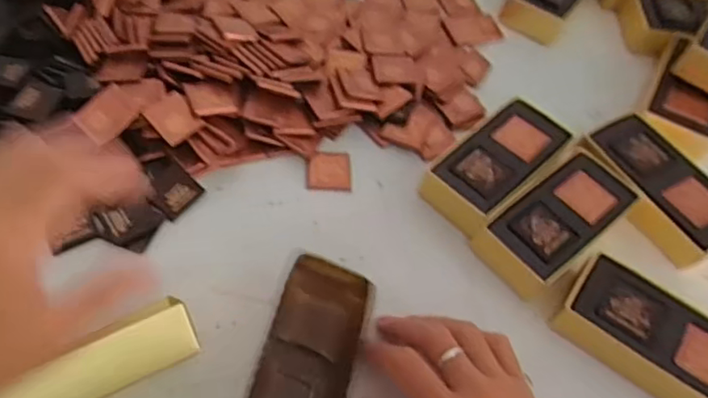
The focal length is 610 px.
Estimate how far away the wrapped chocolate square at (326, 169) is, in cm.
46.3
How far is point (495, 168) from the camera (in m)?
0.440
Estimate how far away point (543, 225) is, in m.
0.410
